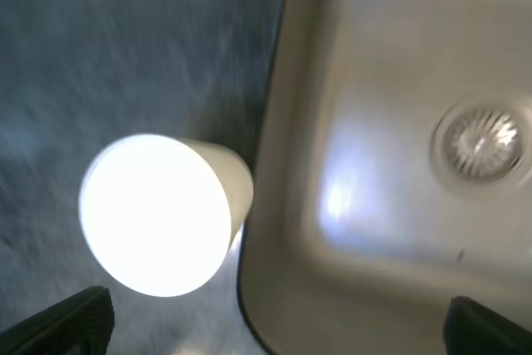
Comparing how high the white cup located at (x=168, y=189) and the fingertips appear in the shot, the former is higher.
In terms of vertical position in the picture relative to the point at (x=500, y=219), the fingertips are further down.
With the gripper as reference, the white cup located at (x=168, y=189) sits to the left.
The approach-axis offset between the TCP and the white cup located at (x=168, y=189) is 6.6cm.
